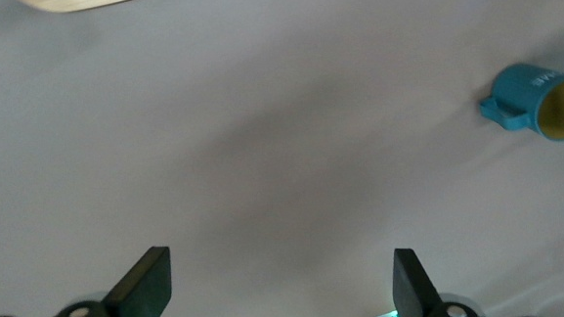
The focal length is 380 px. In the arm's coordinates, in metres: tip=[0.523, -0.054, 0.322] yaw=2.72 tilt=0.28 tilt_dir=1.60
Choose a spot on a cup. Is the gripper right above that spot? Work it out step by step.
Cup: at (525, 96)
Going straight down, the gripper lands at: (264, 75)
Offset right in the picture ~ 0.313 m
Offset up in the picture ~ -0.026 m
Picture right, in the arm's axes = (cos(yaw), sin(yaw)) = (cos(2.72), sin(2.72)) = (-0.912, 0.409)
Picture up, in the arm's axes = (-sin(yaw), cos(yaw)) = (-0.409, -0.912)
Move = offset right * picture right + offset up * picture up = 0.313 * (-0.912, 0.409) + (-0.026) * (-0.409, -0.912) = (-0.275, 0.152) m
Target = tip + move = (0.523, -0.054) + (-0.275, 0.152) = (0.248, 0.098) m
Distance to move = sqrt((-0.275)**2 + 0.152**2) = 0.314 m
Lined up (within 0.02 m)? 0.314 >= 0.02, so no
